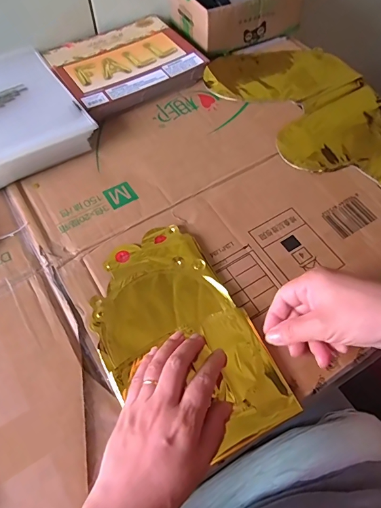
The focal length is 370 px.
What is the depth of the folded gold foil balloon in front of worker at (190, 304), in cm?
36.5
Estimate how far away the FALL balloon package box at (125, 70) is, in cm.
57.5
